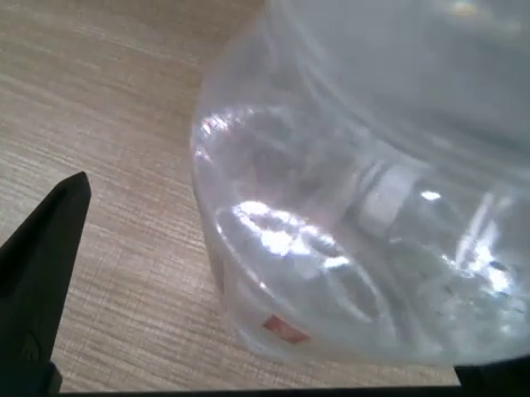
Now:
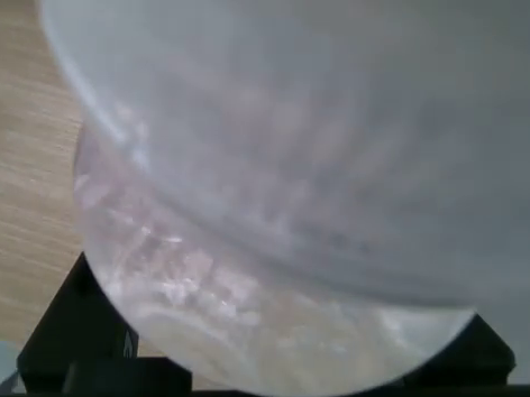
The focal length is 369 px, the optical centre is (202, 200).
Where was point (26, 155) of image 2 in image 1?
out of view
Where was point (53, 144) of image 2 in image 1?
[5, 150]
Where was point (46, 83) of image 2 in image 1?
[9, 73]
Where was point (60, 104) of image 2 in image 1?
[23, 101]
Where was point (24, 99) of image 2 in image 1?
out of view
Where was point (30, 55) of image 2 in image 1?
out of view
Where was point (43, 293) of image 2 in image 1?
out of view
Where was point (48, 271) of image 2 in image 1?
out of view
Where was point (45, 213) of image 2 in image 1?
out of view
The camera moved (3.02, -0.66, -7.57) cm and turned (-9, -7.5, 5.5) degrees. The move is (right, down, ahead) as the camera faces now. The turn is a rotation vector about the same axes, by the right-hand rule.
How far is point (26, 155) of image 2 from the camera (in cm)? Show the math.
In image 1: out of view, so can't triangulate
Depth by eye: about 28.6 cm
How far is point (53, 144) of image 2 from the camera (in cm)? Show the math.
In image 1: (5, 150)
Lens distortion: small
Corrected for the turn = (5, 150) rotated by (9, 7.5, -5.5) degrees = (52, 111)
Disparity in y = 111 - 144 = -33 px
Pixels from centre = 111 - 200 = -89 px
Depth = (focal length * move down - pixels from centre * move ahead) / disparity = (369 * (-0.66) - (-89) * (-7.57)) / (-33) = (-243.54 - 673.73) / (-33) = -917.27 / (-33) = 27.8 cm
